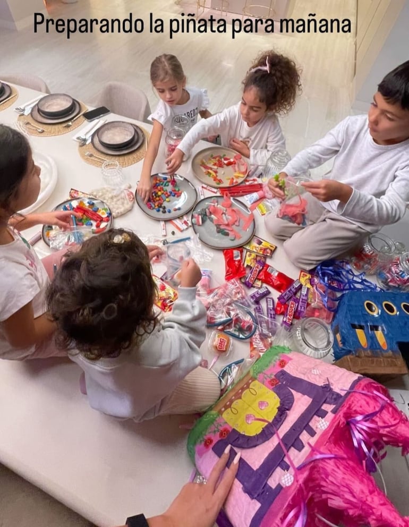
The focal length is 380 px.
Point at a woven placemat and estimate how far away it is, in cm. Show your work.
Position in the image: (119, 159)
Opposite edges: (81, 157), (145, 151)
Span in the image = √((145 - 81)² + (157 - 151)²) = 64 px
Actual span ≈ 29.6 cm
Distance from the camera = focal length × actual span / span in the image = 380 × 29.6 / 64 = 175.8 cm
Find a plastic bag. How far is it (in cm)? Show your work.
Position in the image: (68, 237)
Opposite edges: (49, 241), (92, 231)
Span in the image = √((92 - 49)² + (241 - 231)²) = 44 px
Actual span ≈ 16.4 cm
Distance from the camera = focal length × actual span / span in the image = 380 × 16.4 / 44 = 141.6 cm
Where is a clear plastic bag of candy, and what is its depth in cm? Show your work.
Position in the image: (296, 202)
Opposite edges: (295, 177), (297, 224)
Span in the image = √((297 - 295)² + (224 - 177)²) = 47 px
Actual span ≈ 19.2 cm
Distance from the camera = focal length × actual span / span in the image = 380 × 19.2 / 47 = 155.2 cm
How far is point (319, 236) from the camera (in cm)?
142.7
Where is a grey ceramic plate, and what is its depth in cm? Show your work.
Position in the image: (74, 205)
Opposite edges: (42, 226), (106, 204)
Span in the image = √((106 - 42)² + (226 - 204)²) = 68 px
Actual span ≈ 26.9 cm
Distance from the camera = focal length × actual span / span in the image = 380 × 26.9 / 68 = 150.3 cm
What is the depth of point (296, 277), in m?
1.409
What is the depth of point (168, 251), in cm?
141.5
